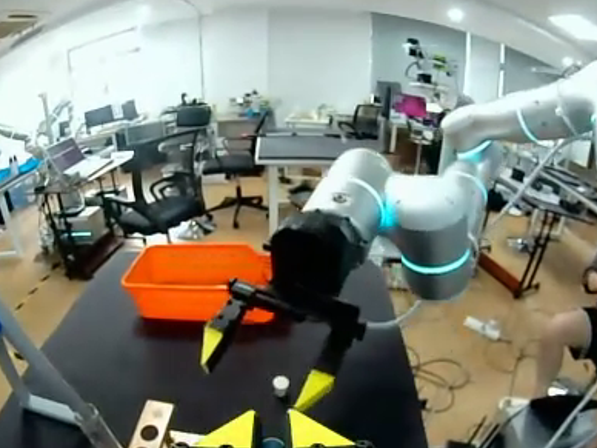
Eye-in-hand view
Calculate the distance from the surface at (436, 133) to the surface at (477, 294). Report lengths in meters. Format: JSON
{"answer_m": 3.21}
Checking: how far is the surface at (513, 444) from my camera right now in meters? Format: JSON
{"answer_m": 0.71}
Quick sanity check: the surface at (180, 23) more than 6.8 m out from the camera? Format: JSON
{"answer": false}
